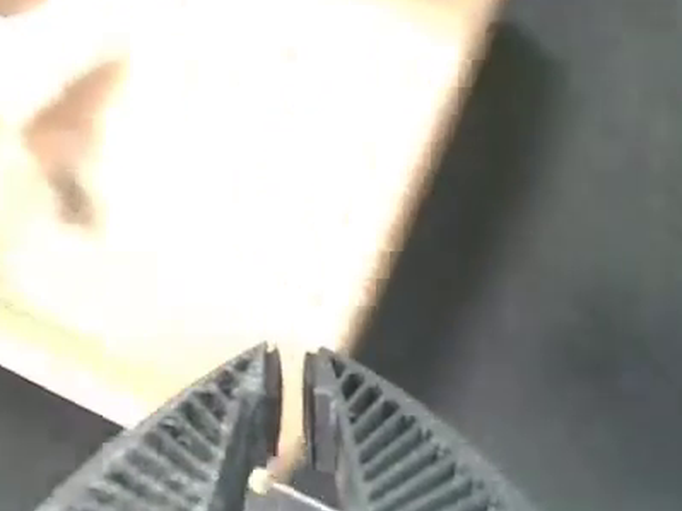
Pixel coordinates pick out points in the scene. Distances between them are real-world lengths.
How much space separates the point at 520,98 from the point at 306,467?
0.398 ft

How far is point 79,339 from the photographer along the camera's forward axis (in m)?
0.216

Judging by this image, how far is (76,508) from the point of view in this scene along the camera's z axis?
9.2 cm

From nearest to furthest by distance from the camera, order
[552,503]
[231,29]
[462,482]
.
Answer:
[462,482] → [552,503] → [231,29]

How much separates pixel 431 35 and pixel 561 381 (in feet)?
0.349

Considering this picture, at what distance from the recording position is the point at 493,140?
0.225m

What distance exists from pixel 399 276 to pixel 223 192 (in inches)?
2.24

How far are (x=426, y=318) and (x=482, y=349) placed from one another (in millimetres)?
18

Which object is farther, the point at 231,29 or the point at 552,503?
the point at 231,29

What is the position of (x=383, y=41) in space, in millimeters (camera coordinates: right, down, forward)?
(13, -63, 231)

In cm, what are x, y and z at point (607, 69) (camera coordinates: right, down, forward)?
(7.7, -5.4, 22.5)

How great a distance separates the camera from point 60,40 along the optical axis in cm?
24.3

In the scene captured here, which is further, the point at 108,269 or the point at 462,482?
the point at 108,269

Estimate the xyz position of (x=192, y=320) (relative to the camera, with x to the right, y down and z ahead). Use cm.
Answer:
(-4.2, 1.8, 21.9)

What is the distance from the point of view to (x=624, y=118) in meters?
0.222

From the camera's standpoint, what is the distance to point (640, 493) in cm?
20.3

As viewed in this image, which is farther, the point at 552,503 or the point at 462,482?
the point at 552,503

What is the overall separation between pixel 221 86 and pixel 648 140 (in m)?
0.125

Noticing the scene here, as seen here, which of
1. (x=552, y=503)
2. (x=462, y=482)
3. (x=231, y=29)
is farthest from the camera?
(x=231, y=29)

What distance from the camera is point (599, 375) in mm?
210

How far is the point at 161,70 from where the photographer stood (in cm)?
23.7

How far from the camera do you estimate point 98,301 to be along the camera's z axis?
0.223 metres

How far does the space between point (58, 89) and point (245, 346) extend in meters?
0.099
